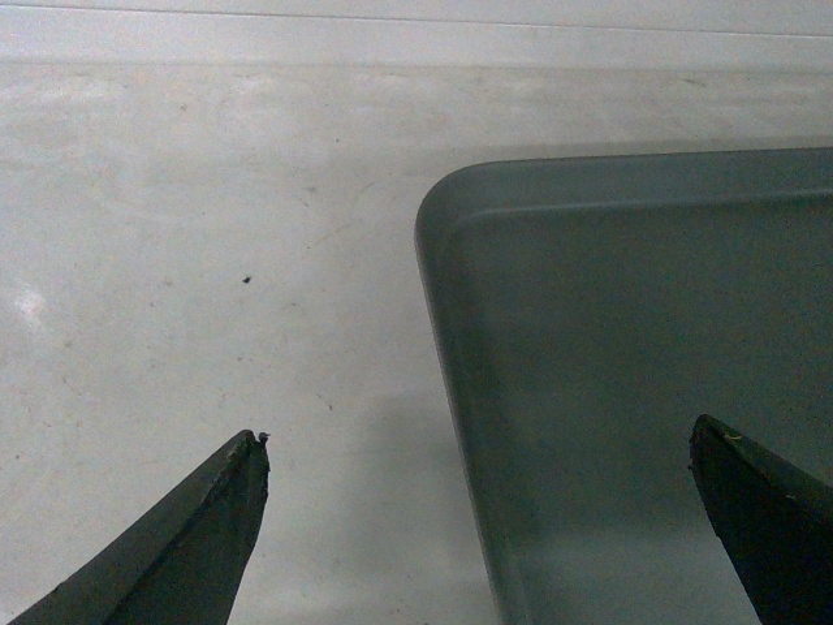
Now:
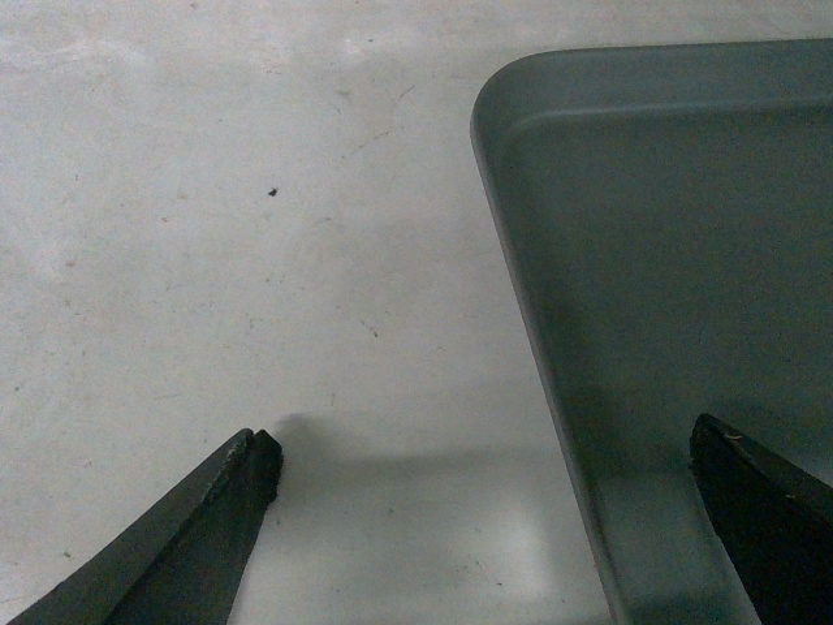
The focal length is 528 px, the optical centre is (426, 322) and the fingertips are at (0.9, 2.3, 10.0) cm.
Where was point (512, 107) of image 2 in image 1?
[452, 207]
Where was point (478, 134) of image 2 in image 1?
[420, 234]
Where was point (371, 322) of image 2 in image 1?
[327, 396]
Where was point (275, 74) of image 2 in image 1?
[252, 171]
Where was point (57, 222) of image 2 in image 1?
[57, 305]
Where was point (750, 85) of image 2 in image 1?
[646, 188]
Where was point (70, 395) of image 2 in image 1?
[65, 461]
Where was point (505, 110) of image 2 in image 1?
[446, 210]
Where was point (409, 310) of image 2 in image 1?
[360, 386]
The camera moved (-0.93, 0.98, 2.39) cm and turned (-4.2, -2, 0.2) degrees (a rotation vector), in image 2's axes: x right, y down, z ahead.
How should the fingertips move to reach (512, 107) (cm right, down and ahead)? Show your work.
Match in image 1: (452, 207)
Lens distortion: small
Without the rotation = (452, 207) rotated by (4.2, 2, -0.2) degrees = (471, 165)
Disparity in y = 165 - 107 = 58 px
Pixels from centre = 165 - 322 = -157 px
Depth = (focal length * move down - pixels from centre * move ahead) / disparity = (528 * 0.98 - (-157) * 2.39) / 58 = (517.44 - (-375.23)) / 58 = 892.67 / 58 = 15.4 cm
Right of the camera = (x - centre x) * depth / focal length = (512 - 426) * 15.4 / 528 = 2.5 cm
Down from the camera = (y - centre y) * depth / focal length = (107 - 322) * 15.4 / 528 = -6.3 cm
From the fingertips = (right, down, depth) - fingertips = (2.5, -6.3, 15.4) - (0.9, 2.3, 10.0) = (1.6, -8.6, 5.4) cm
Between the fingers? no
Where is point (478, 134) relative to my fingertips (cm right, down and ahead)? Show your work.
Match in image 1: (420, 234)
Lens distortion: small
Without the rotation = (420, 234) rotated by (4.2, 2, -0.2) degrees = (438, 194)
Disparity in y = 194 - 134 = 60 px
Pixels from centre = 194 - 322 = -128 px
Depth = (focal length * move down - pixels from centre * move ahead) / disparity = (528 * 0.98 - (-128) * 2.39) / 60 = (517.44 - (-305.92)) / 60 = 823.36 / 60 = 13.7 cm
Right of the camera = (x - centre x) * depth / focal length = (478 - 426) * 13.7 / 528 = 1.3 cm
Down from the camera = (y - centre y) * depth / focal length = (134 - 322) * 13.7 / 528 = -4.9 cm
From the fingertips = (right, down, depth) - fingertips = (1.3, -4.9, 13.7) - (0.9, 2.3, 10.0) = (0.4, -7.2, 3.7) cm
Between the fingers? no
